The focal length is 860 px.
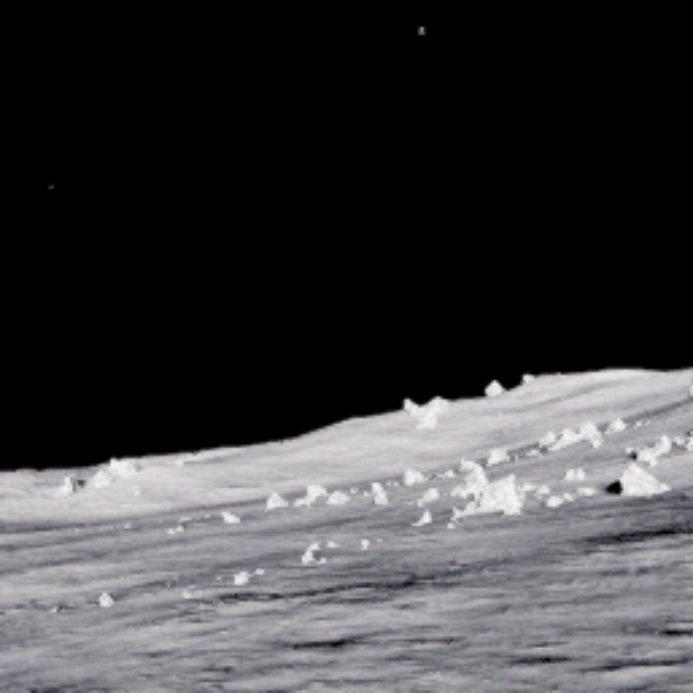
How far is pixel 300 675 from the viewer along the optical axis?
43.0 ft

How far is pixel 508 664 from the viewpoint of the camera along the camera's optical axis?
12.1 meters

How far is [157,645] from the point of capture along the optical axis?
17.4 m

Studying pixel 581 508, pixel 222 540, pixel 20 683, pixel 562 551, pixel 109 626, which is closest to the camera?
pixel 20 683

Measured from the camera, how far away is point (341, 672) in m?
12.9

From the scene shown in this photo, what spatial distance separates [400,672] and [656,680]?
3.54 m

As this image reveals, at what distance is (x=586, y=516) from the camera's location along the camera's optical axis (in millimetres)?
30879

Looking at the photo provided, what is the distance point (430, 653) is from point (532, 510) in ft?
76.8

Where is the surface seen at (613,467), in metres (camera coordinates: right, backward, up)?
(13.97, -47.73, -6.63)

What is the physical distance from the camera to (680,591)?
15.6 m

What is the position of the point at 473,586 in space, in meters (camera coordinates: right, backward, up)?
(2.65, -19.18, -5.30)

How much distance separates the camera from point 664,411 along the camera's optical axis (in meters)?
76.8

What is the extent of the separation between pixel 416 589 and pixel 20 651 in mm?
9340

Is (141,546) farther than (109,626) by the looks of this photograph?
Yes

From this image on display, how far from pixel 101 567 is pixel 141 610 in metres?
13.9

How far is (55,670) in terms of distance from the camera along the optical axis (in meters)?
16.7

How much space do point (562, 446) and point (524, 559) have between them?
47.0 metres

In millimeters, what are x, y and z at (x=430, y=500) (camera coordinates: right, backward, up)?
(4377, -48673, -8704)

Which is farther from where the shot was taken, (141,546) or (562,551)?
(141,546)

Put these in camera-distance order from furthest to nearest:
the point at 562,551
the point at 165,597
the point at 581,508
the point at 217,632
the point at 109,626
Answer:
the point at 581,508 → the point at 165,597 → the point at 562,551 → the point at 109,626 → the point at 217,632

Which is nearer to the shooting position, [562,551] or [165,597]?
[562,551]

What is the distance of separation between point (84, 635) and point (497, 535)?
46.0ft

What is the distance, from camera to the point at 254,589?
77.3 feet
